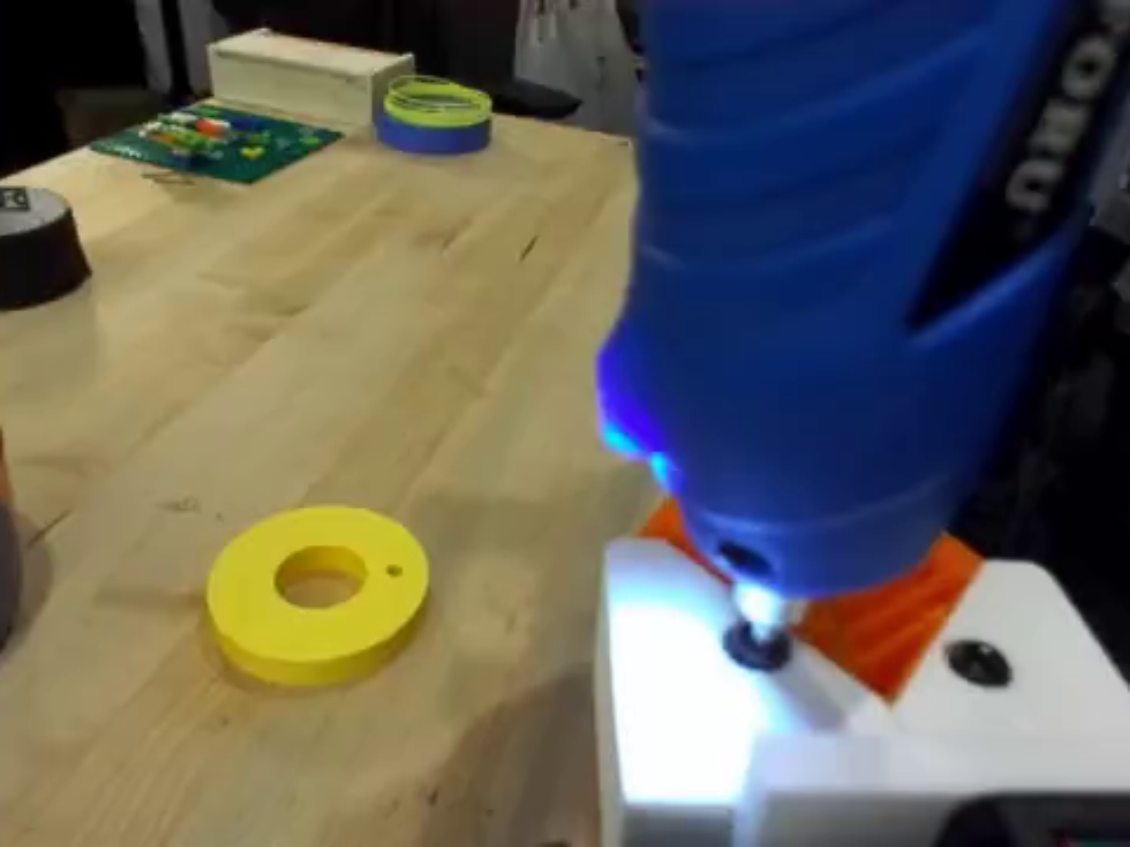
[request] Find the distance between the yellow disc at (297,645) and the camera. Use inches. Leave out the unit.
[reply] 12.8
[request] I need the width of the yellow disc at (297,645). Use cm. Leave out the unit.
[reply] 8.5
